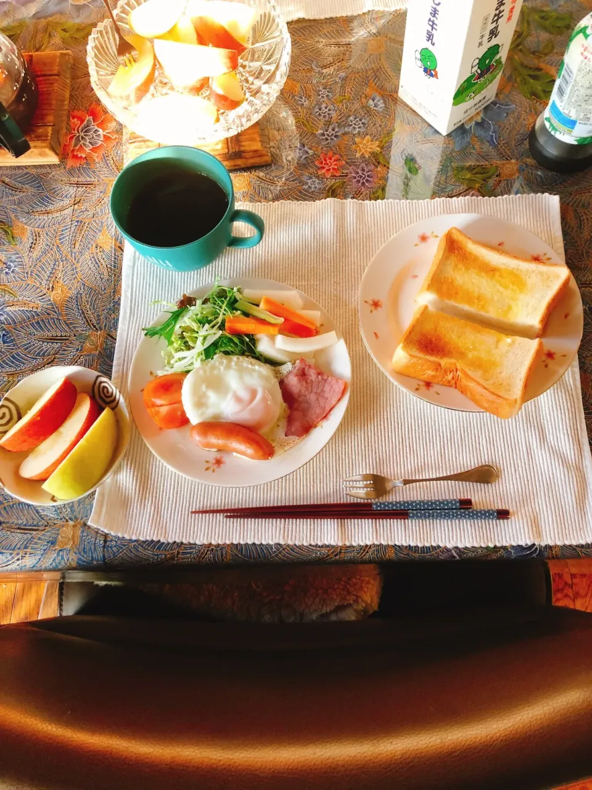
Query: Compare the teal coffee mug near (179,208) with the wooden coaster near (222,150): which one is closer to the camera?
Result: The teal coffee mug
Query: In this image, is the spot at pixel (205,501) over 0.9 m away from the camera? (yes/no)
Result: No
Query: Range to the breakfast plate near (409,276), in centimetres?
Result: 53.3 cm
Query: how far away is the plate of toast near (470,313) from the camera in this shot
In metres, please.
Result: 0.518 m
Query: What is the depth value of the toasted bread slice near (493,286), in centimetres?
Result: 51.8 cm
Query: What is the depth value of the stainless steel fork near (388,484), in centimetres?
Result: 50.0 cm
